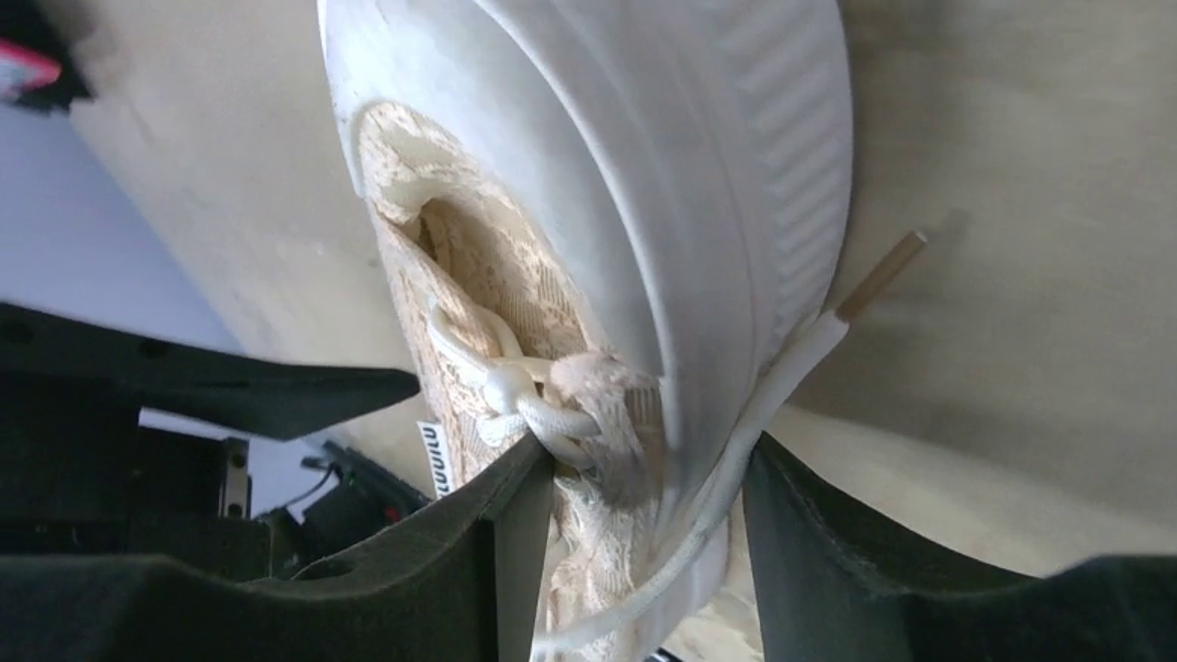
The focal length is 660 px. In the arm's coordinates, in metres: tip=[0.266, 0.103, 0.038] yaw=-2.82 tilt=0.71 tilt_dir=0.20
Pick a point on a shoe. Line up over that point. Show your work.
Shoe: at (599, 144)
Where the gripper would land: (645, 440)
Error right in the picture ≈ 0.004 m
Error up in the picture ≈ 0.079 m
Picture right, in the arm's axes = (cos(yaw), sin(yaw)) = (cos(-2.82), sin(-2.82)) = (-0.949, -0.316)
Picture up, in the arm's axes = (-sin(yaw), cos(yaw)) = (0.316, -0.949)
Move = error right × picture right + error up × picture up = 0.004 × (-0.949, -0.316) + 0.079 × (0.316, -0.949) = (0.021, -0.076) m
Goal = tip + move = (0.266, 0.103) + (0.021, -0.076) = (0.287, 0.027) m
Length of the move = √(0.021² + (-0.076)²) = 0.079 m
Lined up before moving (within 0.02 m)? 0.079 ≥ 0.02, so no
